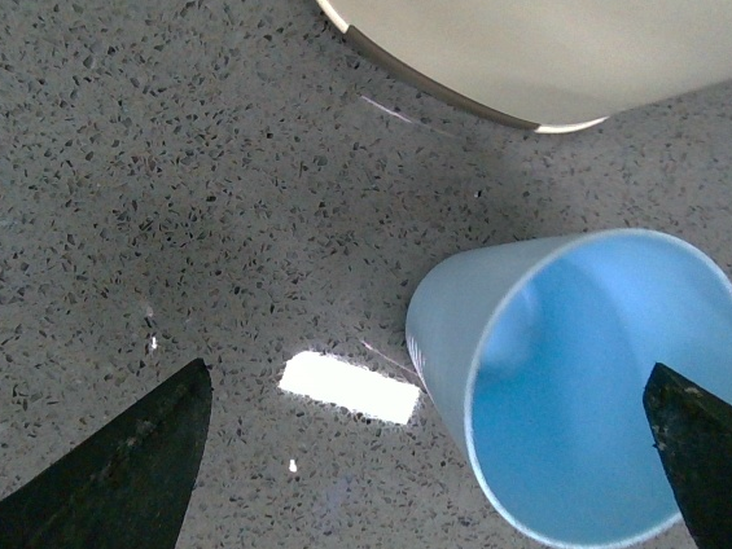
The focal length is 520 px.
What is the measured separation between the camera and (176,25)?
16.6 cm

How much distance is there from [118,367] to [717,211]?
0.813 feet

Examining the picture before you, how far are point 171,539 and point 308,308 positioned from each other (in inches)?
4.08

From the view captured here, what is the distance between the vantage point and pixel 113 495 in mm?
70

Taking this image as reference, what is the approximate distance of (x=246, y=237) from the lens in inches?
6.96

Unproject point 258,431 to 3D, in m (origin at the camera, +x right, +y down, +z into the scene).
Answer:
(-0.038, 0.056, 0.184)

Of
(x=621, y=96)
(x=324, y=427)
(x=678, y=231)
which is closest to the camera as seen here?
(x=621, y=96)

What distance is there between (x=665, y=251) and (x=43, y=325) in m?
0.180

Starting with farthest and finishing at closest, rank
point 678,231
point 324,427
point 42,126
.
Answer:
point 678,231, point 324,427, point 42,126

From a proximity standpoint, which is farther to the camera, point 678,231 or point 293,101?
point 678,231

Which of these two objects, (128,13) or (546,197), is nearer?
(128,13)

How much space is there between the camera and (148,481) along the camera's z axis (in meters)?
0.078

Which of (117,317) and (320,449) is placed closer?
(117,317)

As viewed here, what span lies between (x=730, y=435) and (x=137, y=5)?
0.616ft

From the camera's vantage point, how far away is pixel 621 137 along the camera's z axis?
0.680ft

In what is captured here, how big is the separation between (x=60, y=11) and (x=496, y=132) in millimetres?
149

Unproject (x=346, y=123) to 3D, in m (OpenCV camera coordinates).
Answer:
(-0.007, -0.052, 0.181)

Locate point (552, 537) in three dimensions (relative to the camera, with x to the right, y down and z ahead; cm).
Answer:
(4.2, 6.0, 11.5)

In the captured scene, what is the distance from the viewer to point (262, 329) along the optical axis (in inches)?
7.12

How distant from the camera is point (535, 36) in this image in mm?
117

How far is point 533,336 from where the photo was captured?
195 millimetres

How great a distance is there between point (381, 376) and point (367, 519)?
0.188ft

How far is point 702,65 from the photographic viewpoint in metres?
0.110
